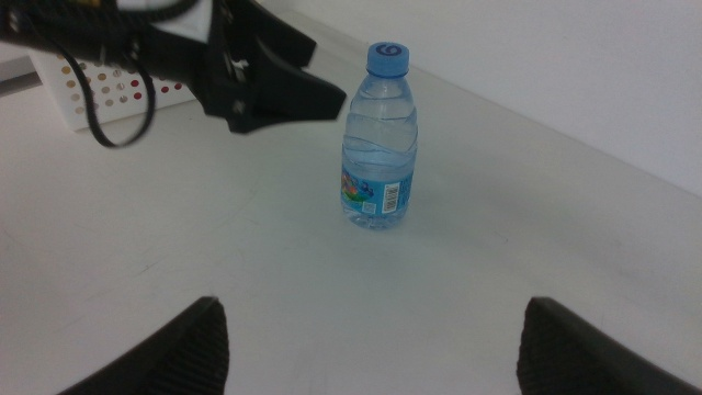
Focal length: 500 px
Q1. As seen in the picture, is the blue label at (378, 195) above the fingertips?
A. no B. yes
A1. B

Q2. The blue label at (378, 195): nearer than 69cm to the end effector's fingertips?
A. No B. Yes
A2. B

